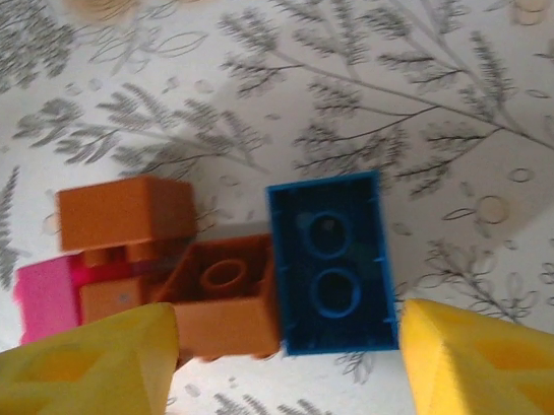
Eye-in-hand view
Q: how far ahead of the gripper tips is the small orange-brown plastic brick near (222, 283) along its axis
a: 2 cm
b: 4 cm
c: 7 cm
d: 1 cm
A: a
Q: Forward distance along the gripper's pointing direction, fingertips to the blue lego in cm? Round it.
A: 2 cm
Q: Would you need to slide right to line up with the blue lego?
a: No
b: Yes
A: b
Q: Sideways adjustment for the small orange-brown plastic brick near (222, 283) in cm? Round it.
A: left 2 cm
